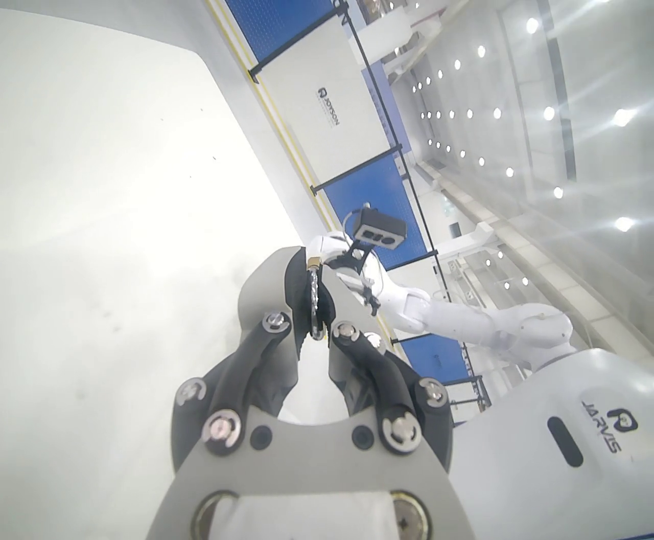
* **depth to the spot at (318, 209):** 328 cm.
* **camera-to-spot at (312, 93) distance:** 255 cm.
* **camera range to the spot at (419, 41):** 575 cm.
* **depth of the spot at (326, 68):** 240 cm.
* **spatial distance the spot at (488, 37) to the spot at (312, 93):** 469 cm.
